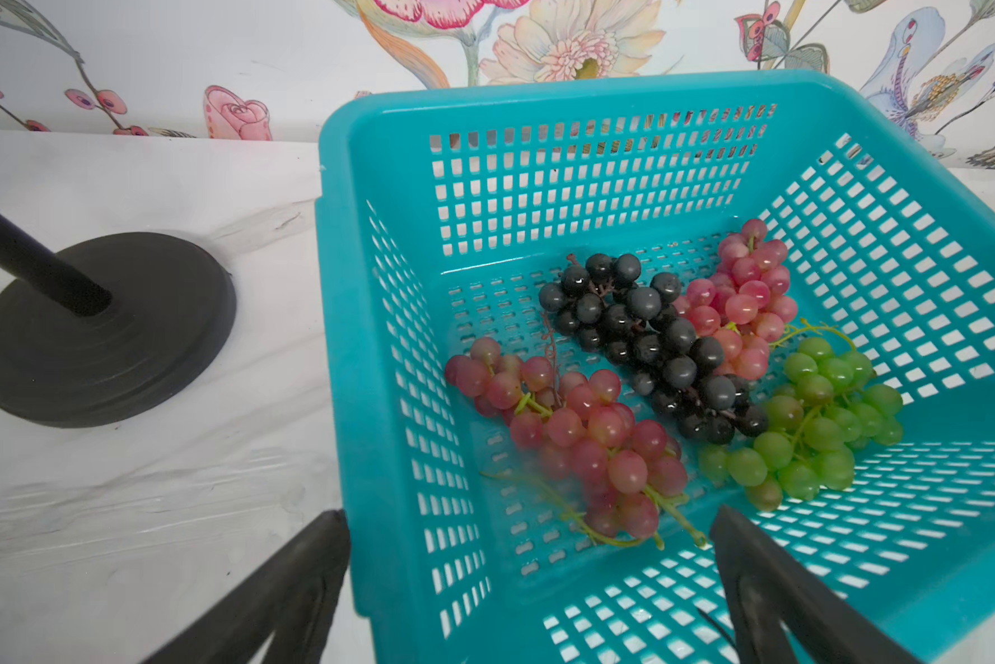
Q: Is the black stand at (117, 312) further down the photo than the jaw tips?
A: No.
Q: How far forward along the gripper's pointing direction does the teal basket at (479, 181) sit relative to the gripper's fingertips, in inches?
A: Ignoring sideways offset, the teal basket at (479, 181) is ahead of the fingertips along the gripper's axis by 6.3 inches.
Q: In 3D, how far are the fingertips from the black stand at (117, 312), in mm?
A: The distance separating the black stand at (117, 312) from the fingertips is 254 millimeters.
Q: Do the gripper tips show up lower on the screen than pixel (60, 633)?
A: No.
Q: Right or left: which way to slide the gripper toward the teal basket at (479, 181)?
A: Compared with the jaws, the teal basket at (479, 181) is off to the left.
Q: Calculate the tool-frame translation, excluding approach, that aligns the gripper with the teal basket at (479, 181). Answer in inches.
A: To line the gripper up with the teal basket at (479, 181) in its own frame, it should move 1.2 inches left and 2.2 inches up.
